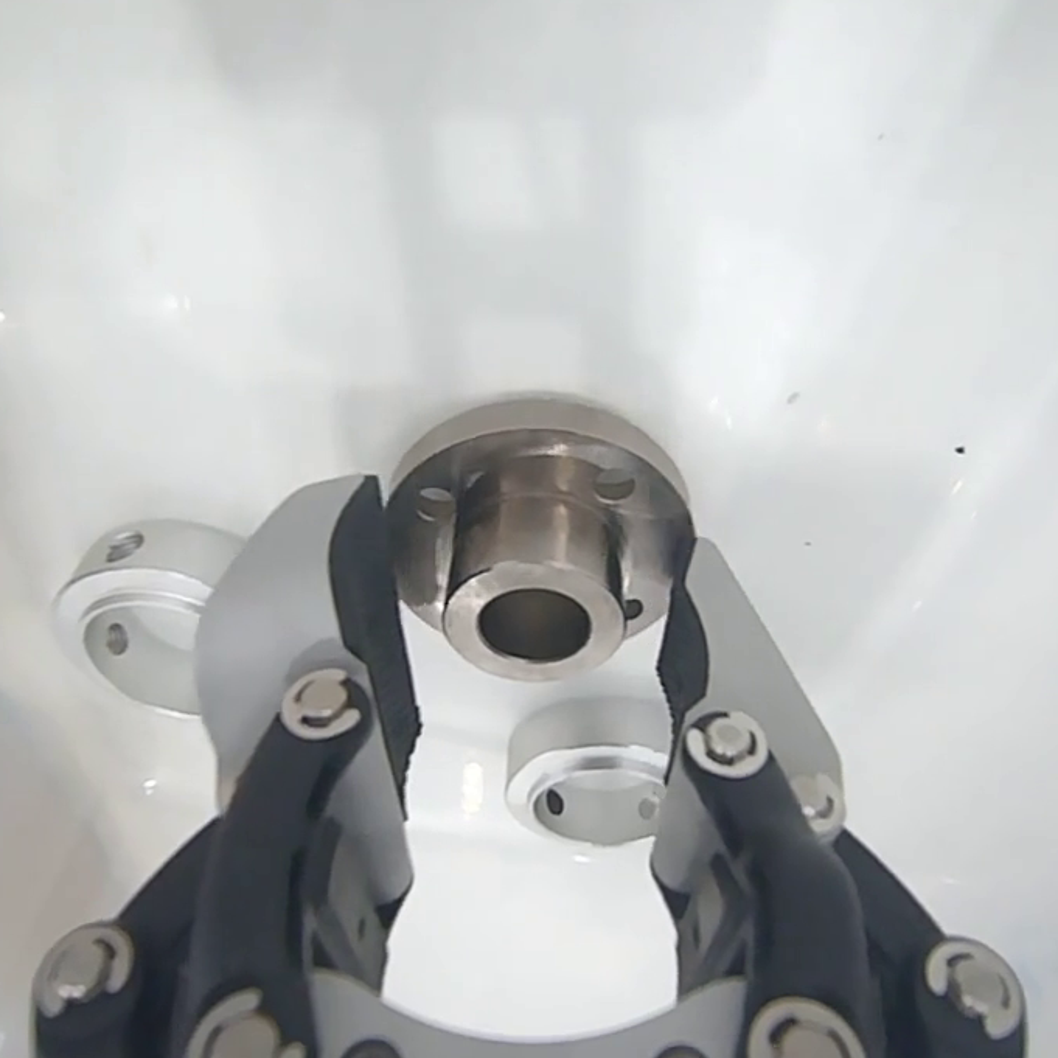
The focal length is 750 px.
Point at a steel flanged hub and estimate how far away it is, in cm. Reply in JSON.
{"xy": [535, 570], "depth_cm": 11.9}
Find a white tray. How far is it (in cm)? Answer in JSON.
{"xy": [954, 196], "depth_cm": 9.7}
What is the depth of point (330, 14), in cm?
8.8
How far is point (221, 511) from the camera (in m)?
0.142
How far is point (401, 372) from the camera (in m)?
0.120
